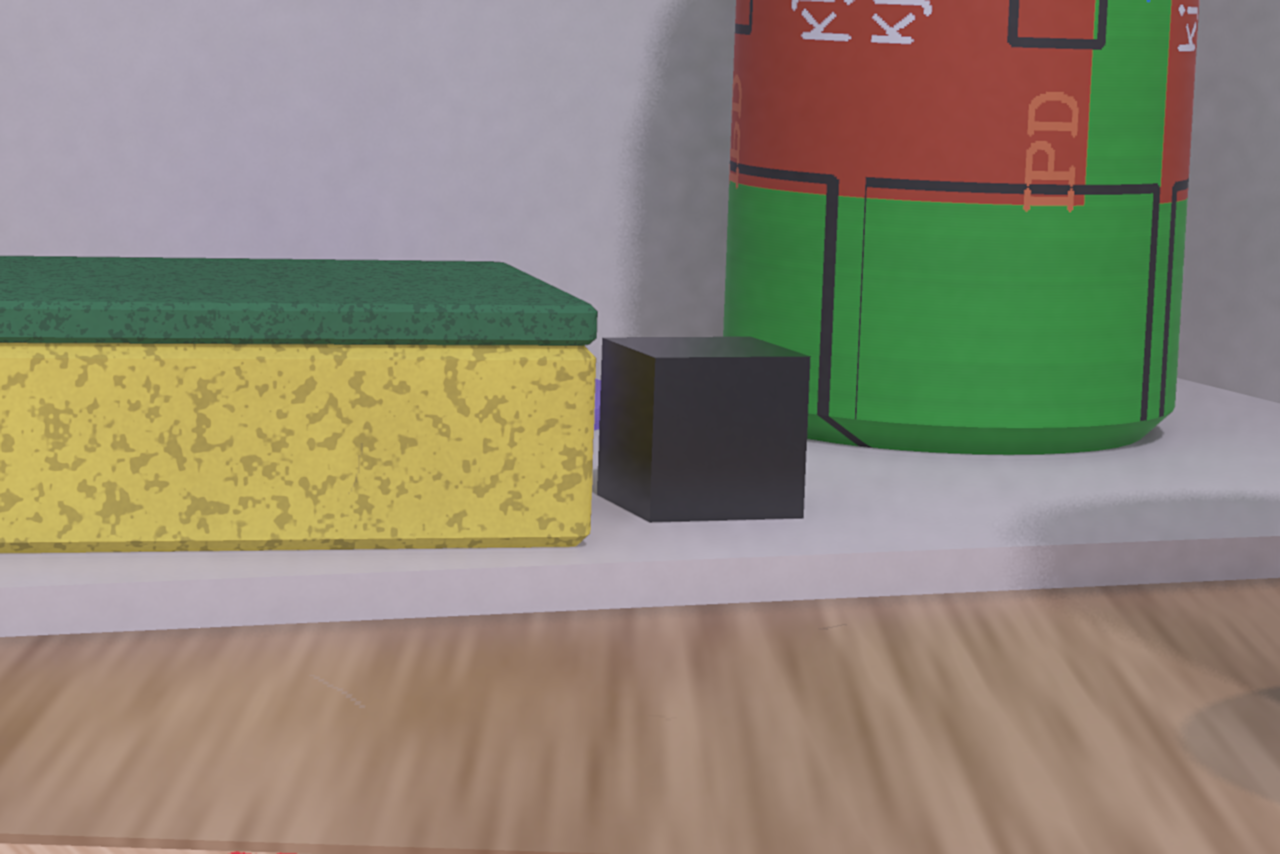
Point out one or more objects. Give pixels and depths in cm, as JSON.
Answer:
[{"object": "block", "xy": [703, 428], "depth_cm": 49.5}]

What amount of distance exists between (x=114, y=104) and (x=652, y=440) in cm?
20.2

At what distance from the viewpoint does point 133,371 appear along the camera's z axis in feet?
1.474

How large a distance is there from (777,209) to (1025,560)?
120mm

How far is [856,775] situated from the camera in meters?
0.369

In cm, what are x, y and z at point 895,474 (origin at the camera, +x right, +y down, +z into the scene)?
(4.5, 0.8, 55.2)

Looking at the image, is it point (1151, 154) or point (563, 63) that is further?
point (563, 63)

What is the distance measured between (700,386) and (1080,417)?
109 millimetres

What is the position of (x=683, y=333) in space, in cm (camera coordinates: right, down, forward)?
(1.0, -2.1, 70.2)

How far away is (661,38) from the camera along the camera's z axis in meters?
0.690

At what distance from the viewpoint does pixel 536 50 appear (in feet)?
2.230

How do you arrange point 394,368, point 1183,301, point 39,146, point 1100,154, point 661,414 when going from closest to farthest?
point 394,368, point 661,414, point 1100,154, point 39,146, point 1183,301

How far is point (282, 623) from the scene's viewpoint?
0.442 m

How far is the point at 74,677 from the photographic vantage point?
405 millimetres

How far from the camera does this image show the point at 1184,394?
0.675 metres

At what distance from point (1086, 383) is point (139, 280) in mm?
186

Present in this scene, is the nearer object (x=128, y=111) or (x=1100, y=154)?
(x=1100, y=154)

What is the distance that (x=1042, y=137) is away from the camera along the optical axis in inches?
22.24
